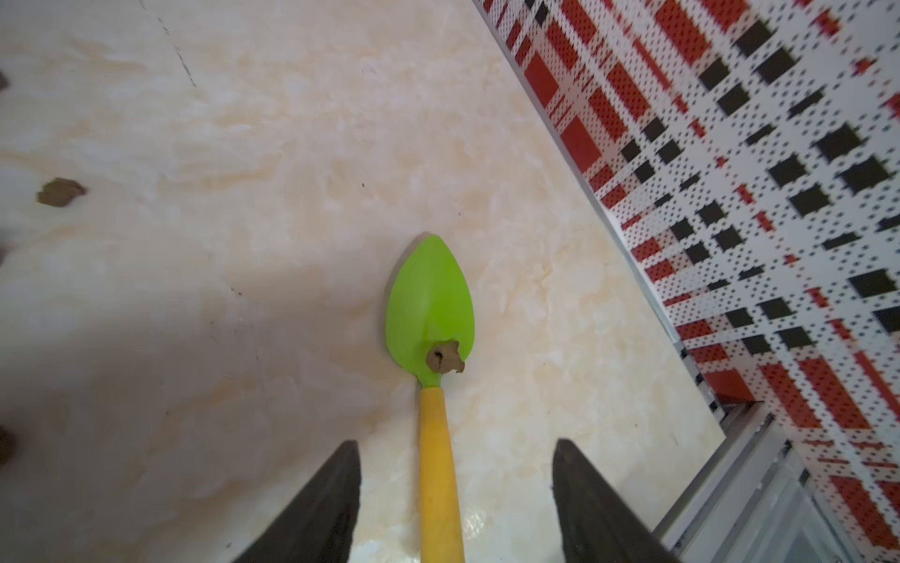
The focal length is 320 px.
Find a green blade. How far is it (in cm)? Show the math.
Pixel: (429, 301)
Edges: (430, 236), (430, 386)
Span in pixels = 386 - 236 = 150 px
Actual span ≈ 10.9 cm
Distance from the camera = focal length * actual span / span in pixels = 320 * 10.9 / 150 = 23.3 cm
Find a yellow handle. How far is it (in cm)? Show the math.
Pixel: (438, 501)
Edges: (420, 475), (454, 475)
Span in pixels = 454 - 420 = 34 px
Actual span ≈ 2.1 cm
Distance from the camera = focal length * actual span / span in pixels = 320 * 2.1 / 34 = 19.8 cm
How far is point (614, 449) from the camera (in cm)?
27.1
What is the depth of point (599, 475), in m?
0.079
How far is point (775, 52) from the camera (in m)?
0.273
